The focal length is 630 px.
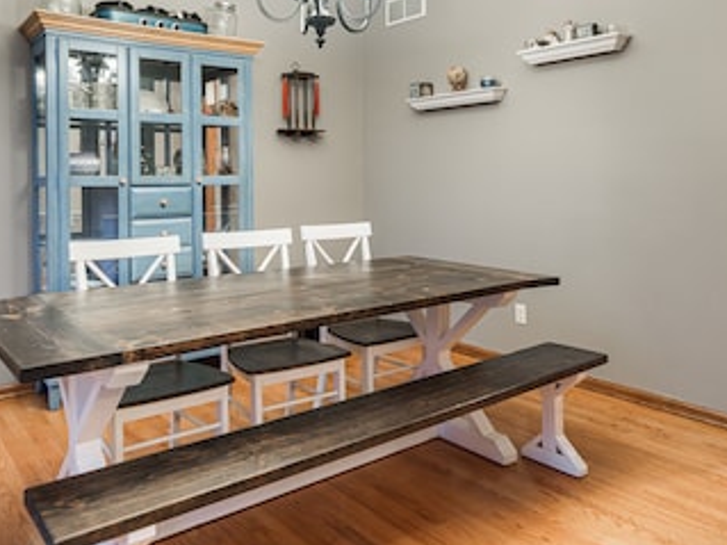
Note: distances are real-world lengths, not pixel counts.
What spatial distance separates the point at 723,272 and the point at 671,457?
33.5 inches

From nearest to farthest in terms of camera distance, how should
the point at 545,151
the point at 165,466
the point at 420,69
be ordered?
the point at 165,466
the point at 545,151
the point at 420,69

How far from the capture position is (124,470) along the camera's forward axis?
160 centimetres

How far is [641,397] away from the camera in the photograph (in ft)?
10.6

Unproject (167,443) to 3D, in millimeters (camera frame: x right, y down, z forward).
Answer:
(-801, 676, 2616)

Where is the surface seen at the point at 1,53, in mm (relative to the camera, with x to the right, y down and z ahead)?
(-1858, -1122, 3014)

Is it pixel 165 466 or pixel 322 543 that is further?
pixel 322 543

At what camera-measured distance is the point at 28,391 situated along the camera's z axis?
10.9 feet

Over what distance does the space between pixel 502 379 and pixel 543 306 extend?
1350 millimetres

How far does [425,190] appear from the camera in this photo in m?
4.20

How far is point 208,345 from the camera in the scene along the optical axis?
5.37 ft

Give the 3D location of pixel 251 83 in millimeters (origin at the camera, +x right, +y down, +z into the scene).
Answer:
(-669, -1134, 3591)

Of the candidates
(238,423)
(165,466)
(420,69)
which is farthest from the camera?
(420,69)

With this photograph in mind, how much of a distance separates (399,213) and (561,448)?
2.22 m

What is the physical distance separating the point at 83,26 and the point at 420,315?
84.4 inches

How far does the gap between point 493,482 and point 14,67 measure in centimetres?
298

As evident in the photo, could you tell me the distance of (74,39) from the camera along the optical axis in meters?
2.90

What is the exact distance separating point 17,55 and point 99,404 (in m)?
2.24

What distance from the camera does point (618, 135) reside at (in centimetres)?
315

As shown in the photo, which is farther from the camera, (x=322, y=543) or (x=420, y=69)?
(x=420, y=69)

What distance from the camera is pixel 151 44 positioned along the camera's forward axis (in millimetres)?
3179

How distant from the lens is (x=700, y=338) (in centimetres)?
300

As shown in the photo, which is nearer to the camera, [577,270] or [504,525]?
[504,525]
